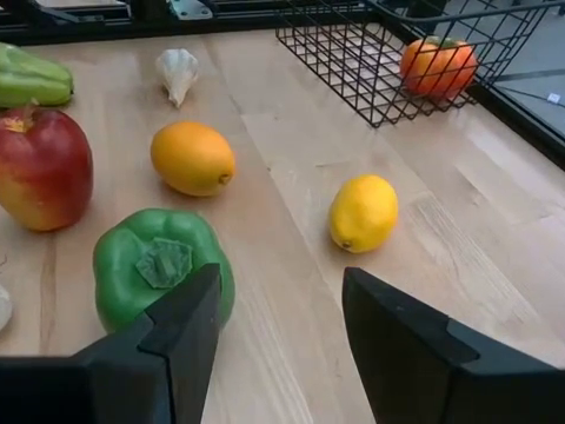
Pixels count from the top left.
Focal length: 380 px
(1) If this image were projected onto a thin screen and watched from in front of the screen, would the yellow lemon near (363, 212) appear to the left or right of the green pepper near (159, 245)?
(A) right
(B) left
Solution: (A) right
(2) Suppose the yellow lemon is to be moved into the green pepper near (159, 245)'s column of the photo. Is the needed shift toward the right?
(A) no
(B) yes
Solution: (A) no
